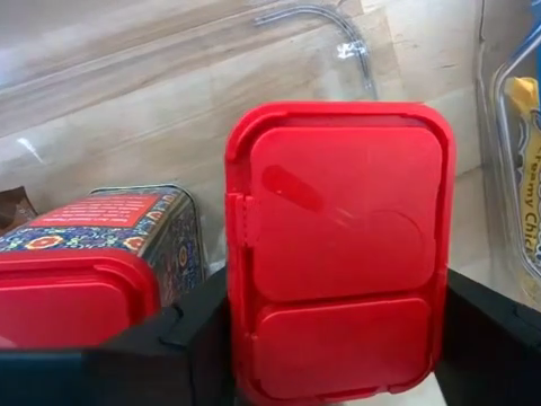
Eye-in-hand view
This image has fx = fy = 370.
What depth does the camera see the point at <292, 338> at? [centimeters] 7.3 centimeters
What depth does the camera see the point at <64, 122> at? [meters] 0.154 meters
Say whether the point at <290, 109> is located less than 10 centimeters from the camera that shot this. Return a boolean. true
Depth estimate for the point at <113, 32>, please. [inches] 5.8 inches
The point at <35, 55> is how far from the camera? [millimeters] 147 millimeters
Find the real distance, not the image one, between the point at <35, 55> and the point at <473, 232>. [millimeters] 208 millimeters
